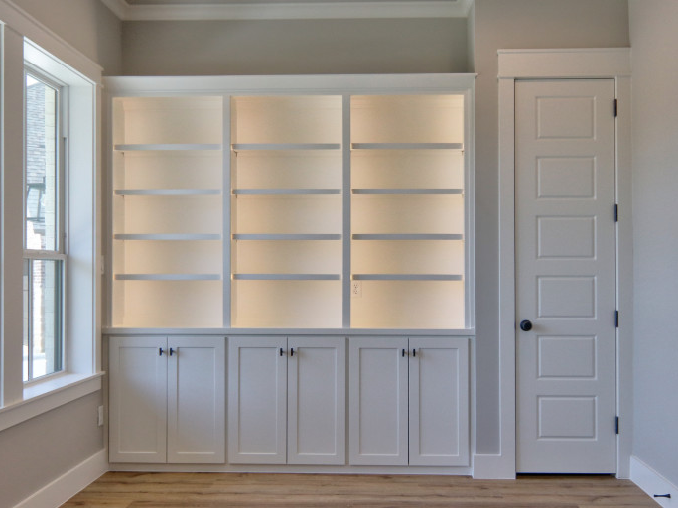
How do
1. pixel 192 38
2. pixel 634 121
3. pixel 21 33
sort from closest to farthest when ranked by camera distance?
pixel 21 33
pixel 634 121
pixel 192 38

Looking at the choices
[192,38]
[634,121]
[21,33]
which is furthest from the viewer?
[192,38]

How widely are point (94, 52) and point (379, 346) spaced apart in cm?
249

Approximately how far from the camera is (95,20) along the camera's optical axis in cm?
335

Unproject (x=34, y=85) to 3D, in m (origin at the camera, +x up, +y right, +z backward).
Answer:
(0.92, -1.66, -3.02)

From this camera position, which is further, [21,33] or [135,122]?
[135,122]

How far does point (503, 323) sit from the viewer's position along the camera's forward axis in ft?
10.5

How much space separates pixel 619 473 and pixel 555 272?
1260mm

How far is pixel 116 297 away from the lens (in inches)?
137

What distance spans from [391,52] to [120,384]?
109 inches

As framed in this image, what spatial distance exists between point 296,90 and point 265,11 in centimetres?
67

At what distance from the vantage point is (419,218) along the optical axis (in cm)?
363

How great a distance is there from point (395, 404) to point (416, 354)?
332 millimetres

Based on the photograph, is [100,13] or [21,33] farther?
[100,13]

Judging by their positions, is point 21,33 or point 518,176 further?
point 518,176

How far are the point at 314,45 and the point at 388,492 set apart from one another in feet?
9.39

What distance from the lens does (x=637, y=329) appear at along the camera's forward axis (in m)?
3.07

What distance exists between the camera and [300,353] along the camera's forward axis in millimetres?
3322

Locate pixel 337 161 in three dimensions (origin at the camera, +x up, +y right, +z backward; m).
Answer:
(0.63, -0.01, -3.67)

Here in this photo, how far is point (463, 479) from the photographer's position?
3186mm

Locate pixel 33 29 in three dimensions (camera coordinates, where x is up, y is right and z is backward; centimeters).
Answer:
(110, -149, -271)

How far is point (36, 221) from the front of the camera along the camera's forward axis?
3023 mm

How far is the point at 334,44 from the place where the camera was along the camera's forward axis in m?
3.62
